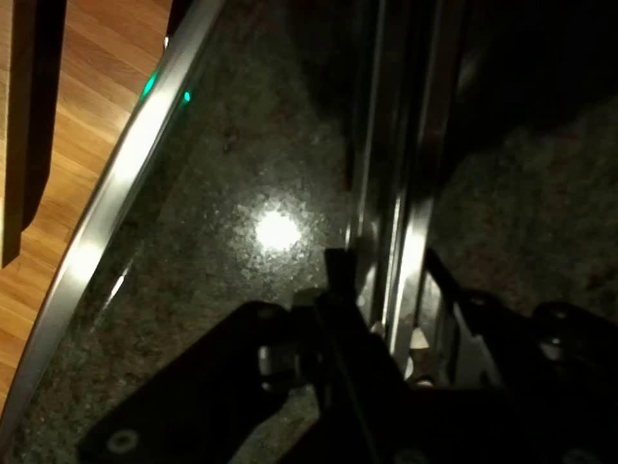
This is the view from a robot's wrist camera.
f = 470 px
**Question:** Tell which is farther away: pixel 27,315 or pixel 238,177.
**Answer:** Pixel 27,315.

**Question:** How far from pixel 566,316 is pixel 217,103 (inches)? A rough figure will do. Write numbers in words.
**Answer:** Six inches.

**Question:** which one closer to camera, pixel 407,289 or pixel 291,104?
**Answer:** Pixel 407,289.

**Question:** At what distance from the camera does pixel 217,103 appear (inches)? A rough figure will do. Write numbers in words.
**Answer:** Seven inches.

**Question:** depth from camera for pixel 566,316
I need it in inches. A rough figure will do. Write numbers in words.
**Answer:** Five inches.

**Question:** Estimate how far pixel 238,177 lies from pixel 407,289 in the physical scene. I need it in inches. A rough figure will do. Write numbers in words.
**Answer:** Three inches.

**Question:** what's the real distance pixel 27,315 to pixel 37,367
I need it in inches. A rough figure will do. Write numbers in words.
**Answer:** Fifty-seven inches.

